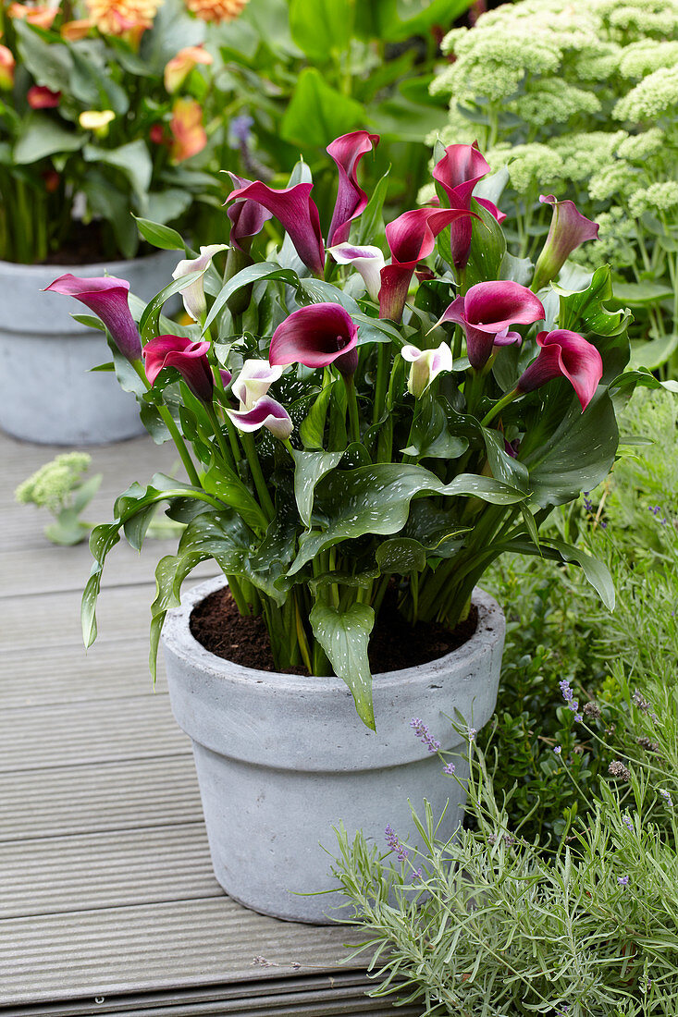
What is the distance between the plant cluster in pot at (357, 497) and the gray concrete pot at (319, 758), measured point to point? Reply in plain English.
The Euclidean distance from the plant cluster in pot at (357, 497) to the gray concrete pot at (319, 758) measures 0.22 metres.
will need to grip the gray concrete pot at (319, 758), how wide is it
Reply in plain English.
Edge to edge, the gray concrete pot at (319, 758) spans 0.29 metres.
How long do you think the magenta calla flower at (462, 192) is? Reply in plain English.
The object referred to as the magenta calla flower at (462, 192) is roughly 0.10 metres long.
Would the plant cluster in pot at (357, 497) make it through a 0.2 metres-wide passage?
No
